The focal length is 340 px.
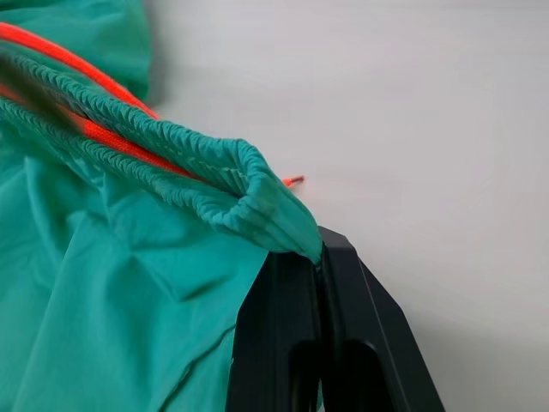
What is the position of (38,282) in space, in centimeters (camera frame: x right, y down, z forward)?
(-10.6, 3.5, 15.2)

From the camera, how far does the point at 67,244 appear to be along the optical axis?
155 mm

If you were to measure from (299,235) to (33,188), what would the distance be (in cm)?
15.0

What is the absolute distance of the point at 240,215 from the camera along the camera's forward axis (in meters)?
0.066

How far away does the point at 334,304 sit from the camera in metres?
0.063

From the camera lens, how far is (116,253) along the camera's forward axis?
0.146 meters

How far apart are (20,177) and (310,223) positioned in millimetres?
164

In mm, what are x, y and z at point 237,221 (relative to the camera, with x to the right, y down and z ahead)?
(-7, 3, 67)

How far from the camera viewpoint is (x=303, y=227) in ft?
0.232

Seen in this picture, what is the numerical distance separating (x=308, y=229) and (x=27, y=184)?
0.159 meters

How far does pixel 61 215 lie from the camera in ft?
0.530

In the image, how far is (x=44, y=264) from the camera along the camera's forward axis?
15.5 centimetres

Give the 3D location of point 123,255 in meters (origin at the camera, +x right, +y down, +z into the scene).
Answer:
(-0.064, 0.021, 0.146)

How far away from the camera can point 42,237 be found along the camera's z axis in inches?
6.17

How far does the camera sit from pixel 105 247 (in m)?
0.149
